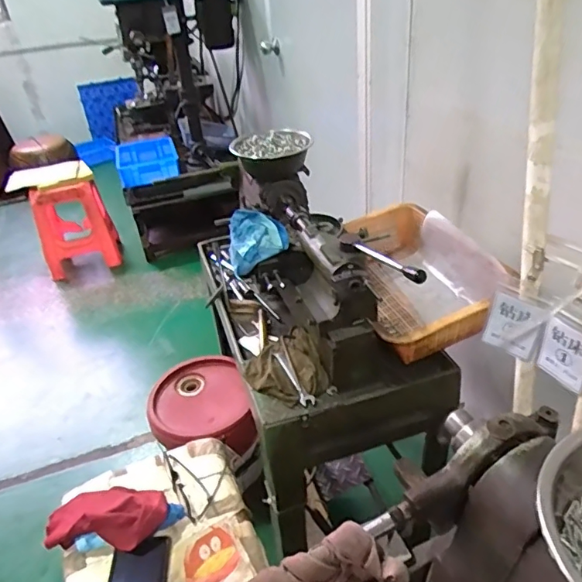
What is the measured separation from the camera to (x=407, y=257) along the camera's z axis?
1206 millimetres

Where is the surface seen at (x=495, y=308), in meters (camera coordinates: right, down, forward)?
(0.261, 0.022, 0.641)

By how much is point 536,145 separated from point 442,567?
0.453 meters

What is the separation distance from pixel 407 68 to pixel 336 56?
3.336ft

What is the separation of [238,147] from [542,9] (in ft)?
2.333

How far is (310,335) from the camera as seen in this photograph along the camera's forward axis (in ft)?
3.213

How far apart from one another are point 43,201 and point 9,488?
1.461 meters

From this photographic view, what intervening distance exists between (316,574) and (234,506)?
342 millimetres

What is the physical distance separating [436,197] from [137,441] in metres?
1.320

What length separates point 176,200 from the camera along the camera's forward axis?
2.616 meters

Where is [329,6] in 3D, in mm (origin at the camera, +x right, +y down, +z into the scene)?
(152, -1131, 1998)

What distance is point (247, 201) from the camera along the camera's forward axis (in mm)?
1097

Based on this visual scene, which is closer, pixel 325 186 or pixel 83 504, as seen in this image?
pixel 83 504

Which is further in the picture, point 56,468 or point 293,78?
point 293,78

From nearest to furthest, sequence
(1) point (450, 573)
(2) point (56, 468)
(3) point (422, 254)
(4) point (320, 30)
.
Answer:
1. (1) point (450, 573)
2. (3) point (422, 254)
3. (2) point (56, 468)
4. (4) point (320, 30)

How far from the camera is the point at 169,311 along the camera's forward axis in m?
2.463

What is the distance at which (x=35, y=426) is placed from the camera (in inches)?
70.82

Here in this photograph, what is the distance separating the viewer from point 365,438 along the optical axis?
0.944m

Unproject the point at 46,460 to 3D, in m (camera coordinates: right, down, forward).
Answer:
(-0.855, 0.592, 1.758)

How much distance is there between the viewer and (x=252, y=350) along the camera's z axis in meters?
1.074

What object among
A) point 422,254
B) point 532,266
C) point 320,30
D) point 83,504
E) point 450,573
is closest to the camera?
point 450,573

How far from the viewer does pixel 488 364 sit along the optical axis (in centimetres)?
124.1

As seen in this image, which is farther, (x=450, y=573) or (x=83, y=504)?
(x=83, y=504)
